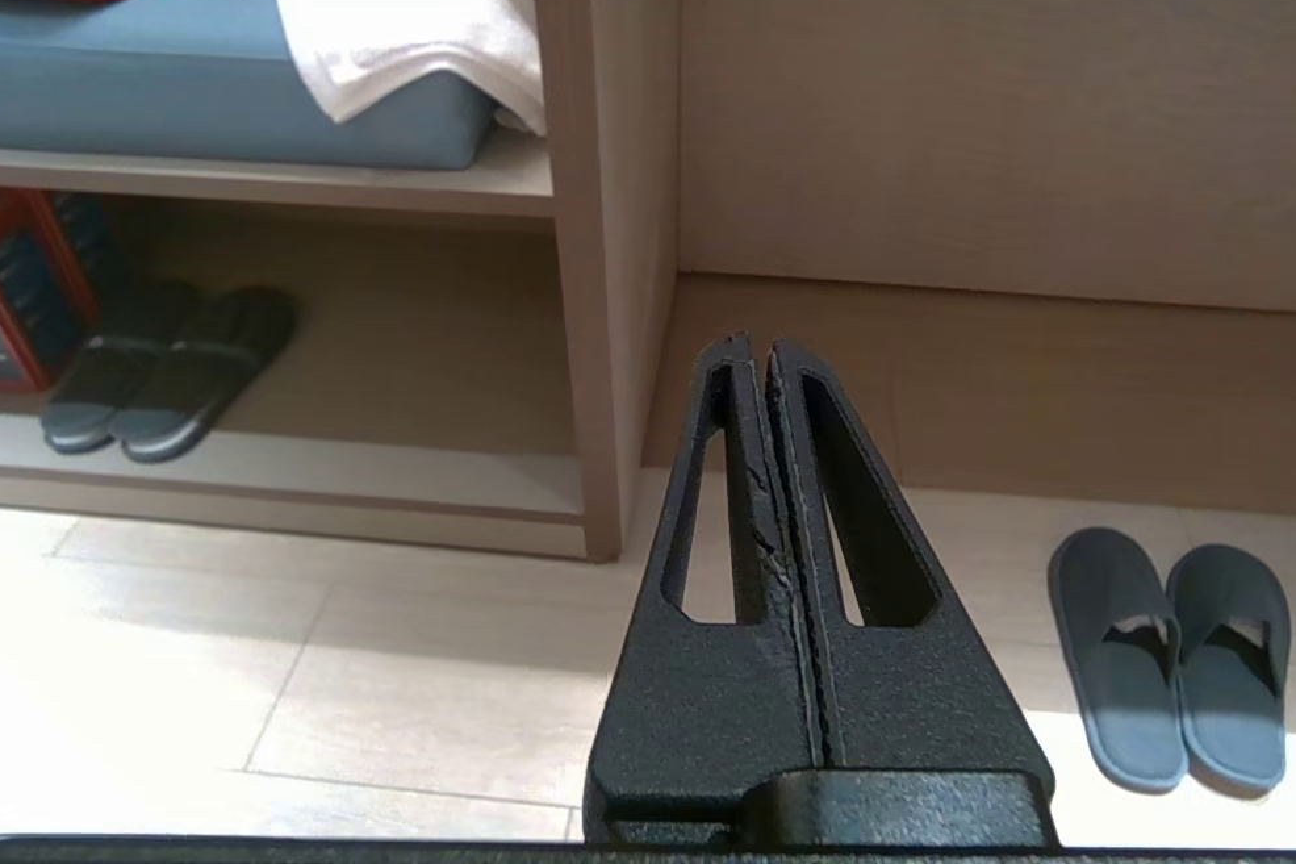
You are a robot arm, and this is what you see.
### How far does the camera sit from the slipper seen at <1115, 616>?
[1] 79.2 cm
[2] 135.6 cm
[1] 79.2 cm

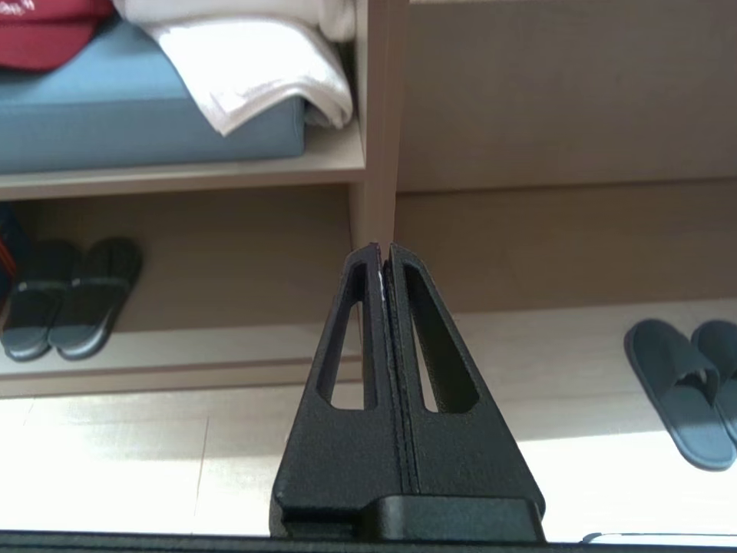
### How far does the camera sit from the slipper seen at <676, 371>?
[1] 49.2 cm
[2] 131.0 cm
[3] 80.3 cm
[3] 80.3 cm

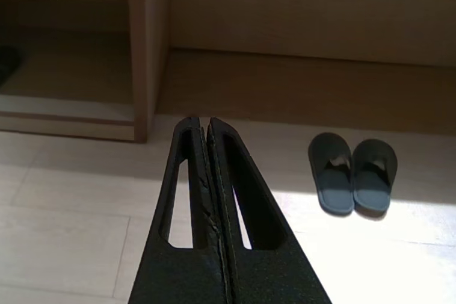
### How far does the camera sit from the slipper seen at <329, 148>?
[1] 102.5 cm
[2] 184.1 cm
[1] 102.5 cm

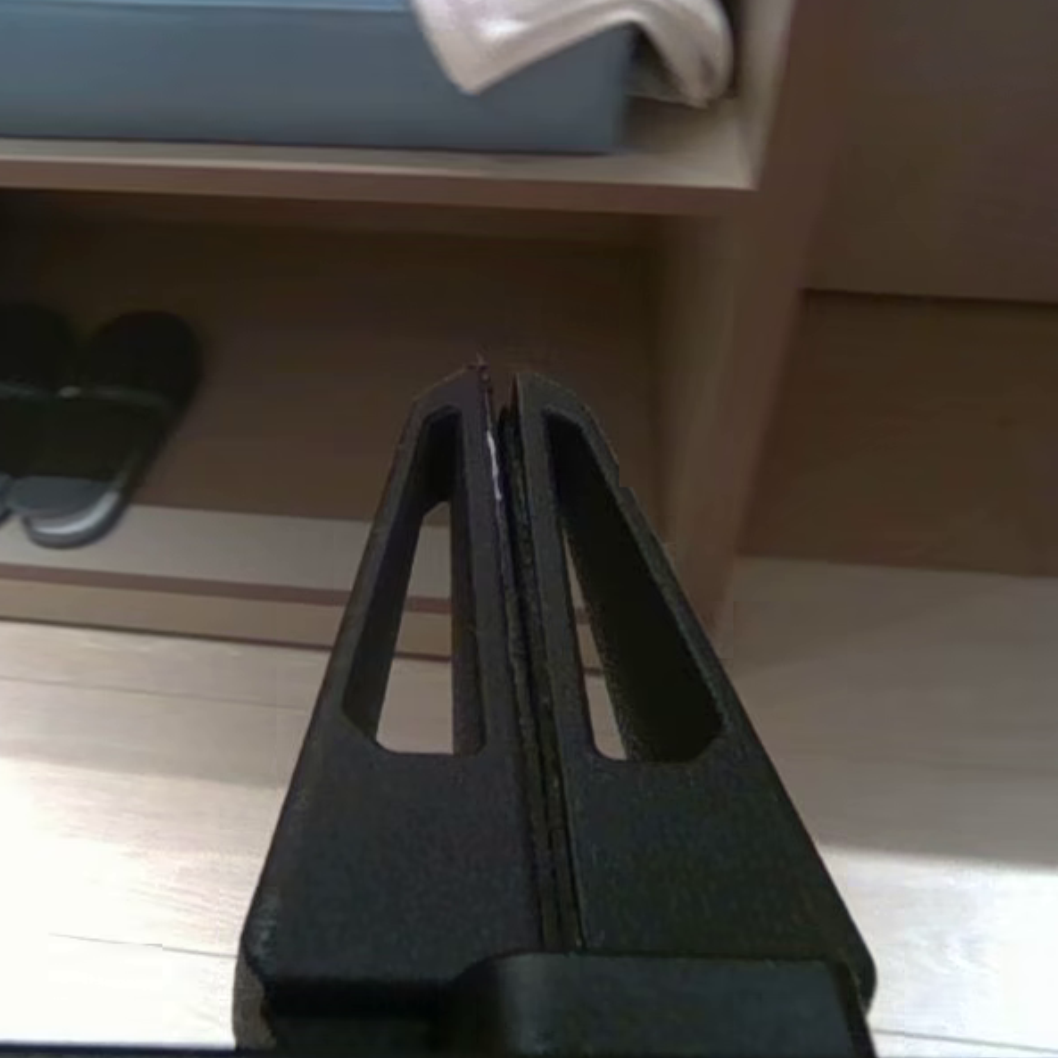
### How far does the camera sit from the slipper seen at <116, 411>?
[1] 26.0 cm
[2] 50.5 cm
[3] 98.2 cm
[3] 98.2 cm

